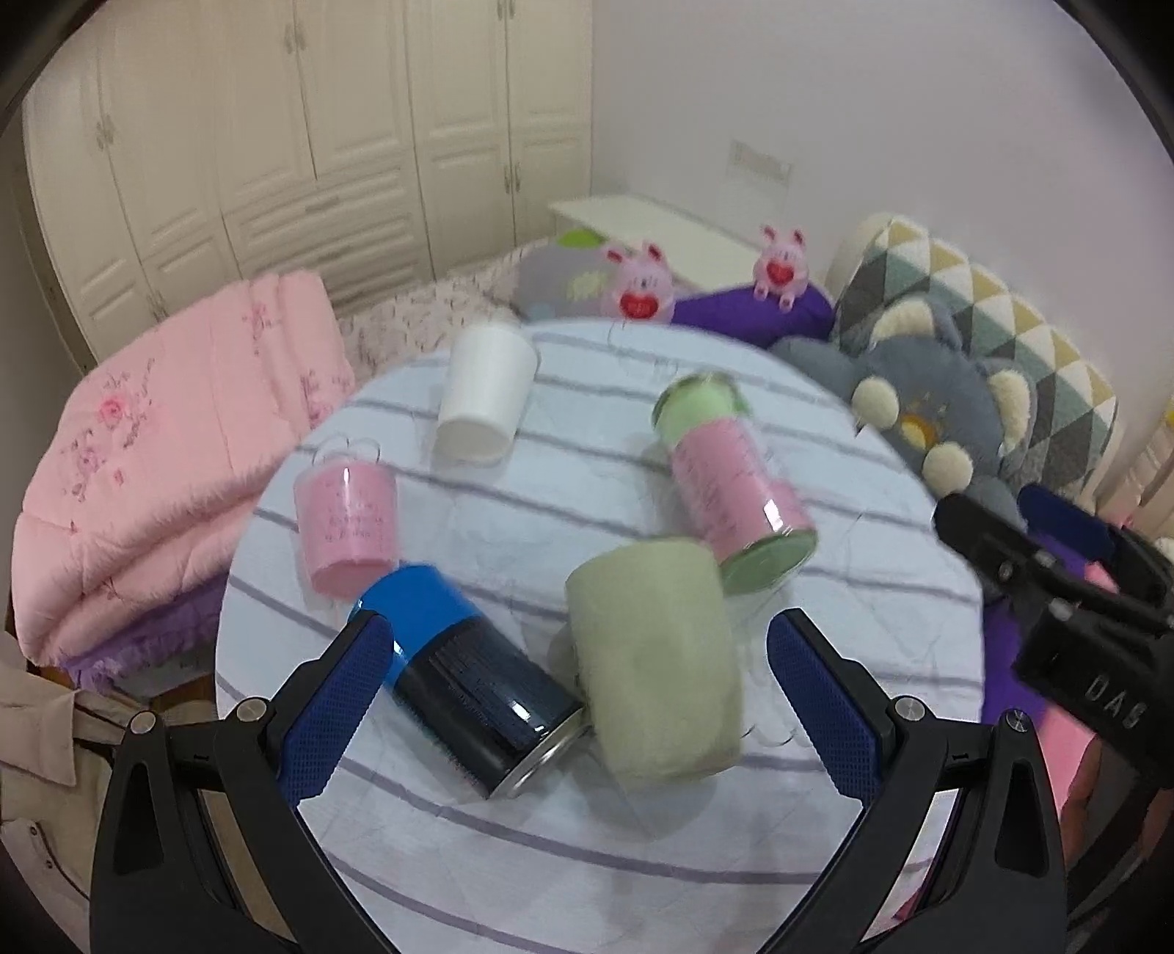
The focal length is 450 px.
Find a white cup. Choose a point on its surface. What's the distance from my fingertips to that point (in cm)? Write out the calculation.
Where the fingertips would meet: at (576, 600), depth: about 13.1 cm
White cup: at (485, 393), depth: about 29.2 cm
Ahead = object depth - fingertip depth = 29.2 - 13.1 = 16.1 cm
Right of the fingertips: about -6.0 cm
Down from the fingertips: about -9.4 cm
Straight-line distance = sqrt(ahead^2 + right^2 + down^2) = sqrt(16.1^2 + (-6.0)^2 + (-9.4)^2) = 19.6 cm
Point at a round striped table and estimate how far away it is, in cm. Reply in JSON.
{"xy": [602, 859], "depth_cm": 16.0}
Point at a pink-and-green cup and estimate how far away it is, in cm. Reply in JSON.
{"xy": [734, 478], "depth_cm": 23.9}
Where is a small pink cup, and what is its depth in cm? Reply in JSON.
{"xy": [349, 525], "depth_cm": 22.6}
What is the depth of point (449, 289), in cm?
135.4
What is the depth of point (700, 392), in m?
0.285
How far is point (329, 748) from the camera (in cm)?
7.0
